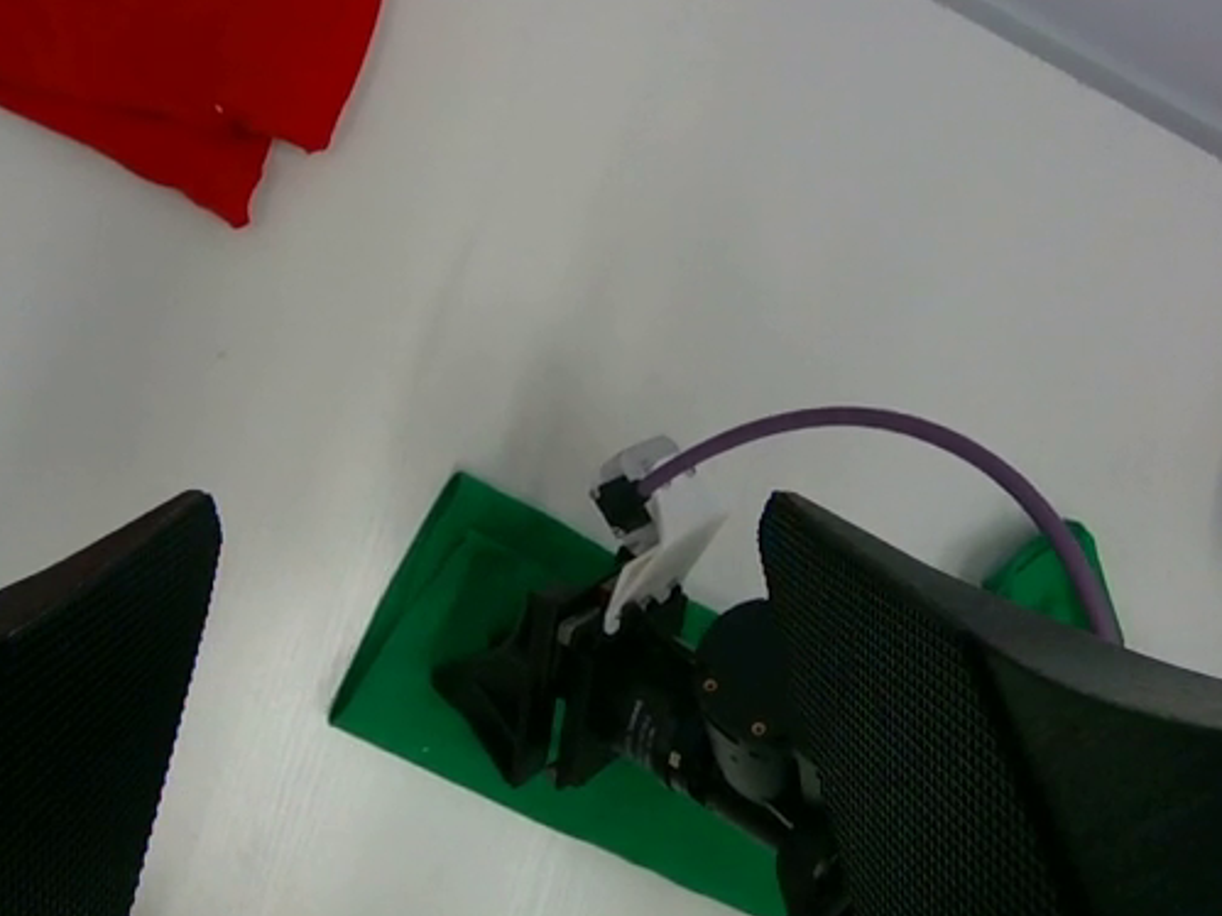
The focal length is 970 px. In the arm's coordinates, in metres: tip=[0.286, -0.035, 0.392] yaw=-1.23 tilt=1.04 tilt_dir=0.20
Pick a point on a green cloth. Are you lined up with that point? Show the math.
Green cloth: pixel (483, 552)
Going straight down, the gripper lands at: (323, 536)
Error right in the image: about 0.086 m
Error up in the image: about -0.008 m
Image right, in the arm's axes = (cos(yaw), sin(yaw)) = (cos(-1.23), sin(-1.23)) = (0.334, -0.942)
Image up, in the arm's axes = (-sin(yaw), cos(yaw)) = (0.942, 0.334)
Move = error right * image right + error up * image up = 0.086 * (0.334, -0.942) + (-0.008) * (0.942, 0.334) = (0.021, -0.084) m
New position = tip + move = (0.286, -0.035) + (0.021, -0.084) = (0.307, -0.119) m
Distance to move = sqrt(0.021^2 + (-0.084)^2) = 0.087 m
Lined up (within 0.02 m)? 0.087 >= 0.02, so no
